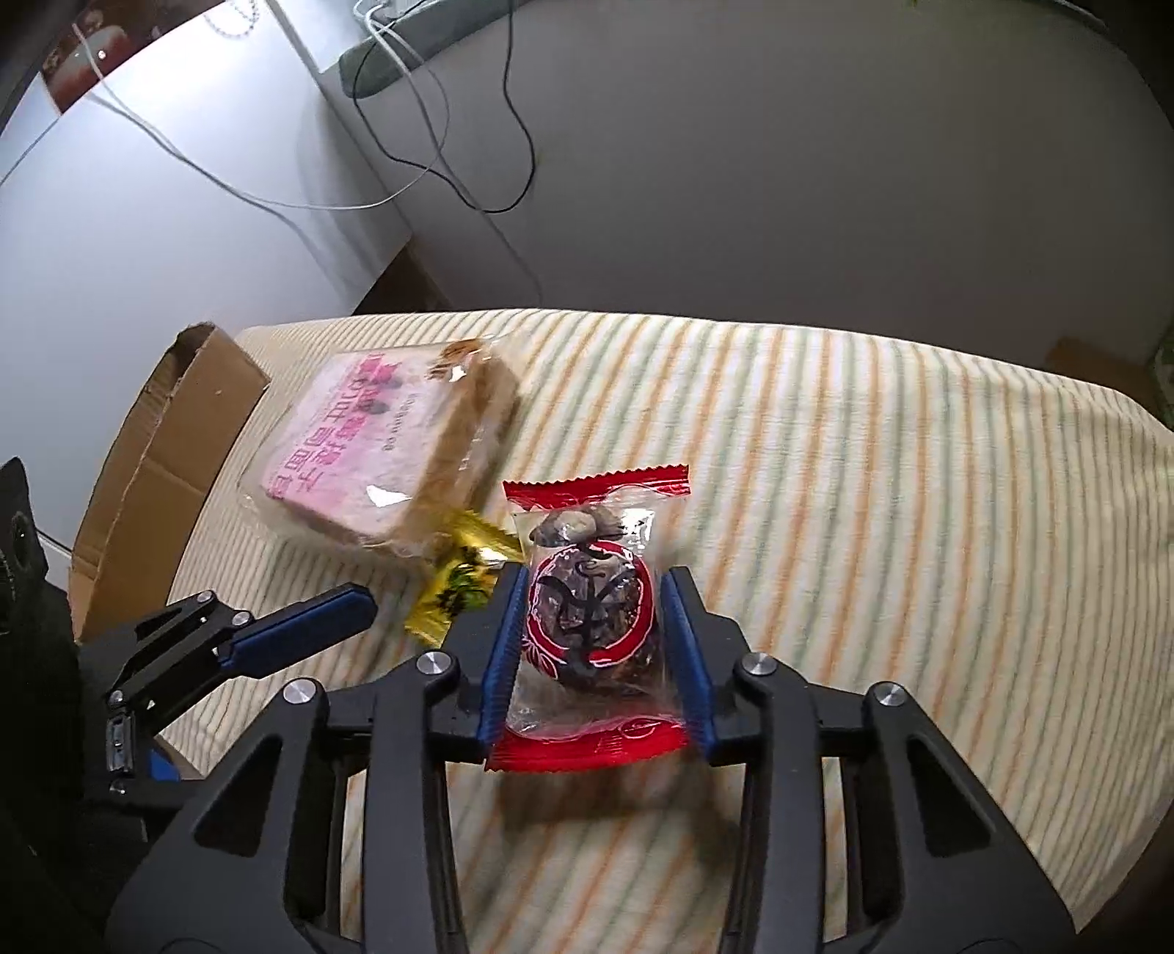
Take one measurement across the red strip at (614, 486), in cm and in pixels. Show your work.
Physical size ≈ 5.2 cm
Endpoints: (507, 497), (688, 480)
Size in pixels = √((688 - 507)² + (497 - 480)²) = 182 px
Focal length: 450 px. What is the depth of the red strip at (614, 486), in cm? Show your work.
Depth = focal length · physical size / size in pixels = 450 · 5.2 / 182 = 12.9 cm
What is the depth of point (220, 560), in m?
0.196
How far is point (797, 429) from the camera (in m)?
0.135
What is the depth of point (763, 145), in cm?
34.2
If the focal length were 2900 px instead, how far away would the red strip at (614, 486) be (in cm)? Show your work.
Depth = focal length · physical size / size in pixels = 2900 · 5.2 / 182 = 82.9 cm
